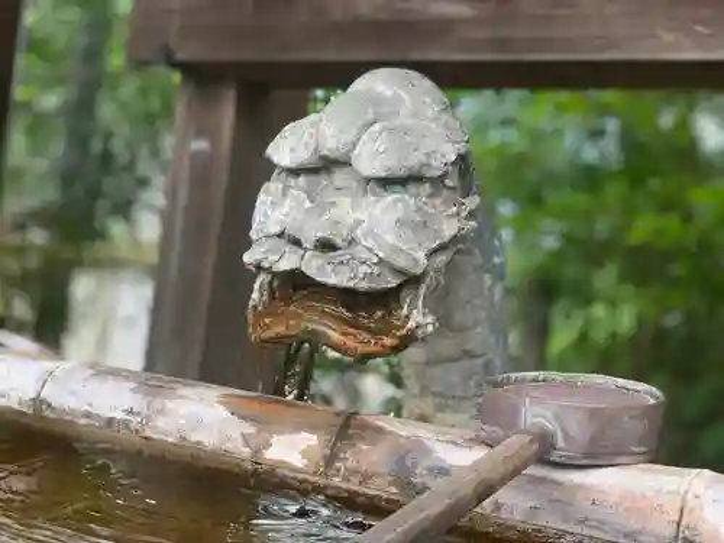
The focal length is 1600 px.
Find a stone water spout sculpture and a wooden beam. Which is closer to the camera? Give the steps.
Stone water spout sculpture: pixel (382, 242), depth ≈ 115.2 cm
Wooden beam: pixel (213, 233), depth ≈ 153.5 cm
Compare the depths: 115.2 < 153.5
Closer: stone water spout sculpture
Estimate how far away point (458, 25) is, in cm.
142.2
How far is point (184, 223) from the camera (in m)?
1.551
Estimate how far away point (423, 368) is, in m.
1.565
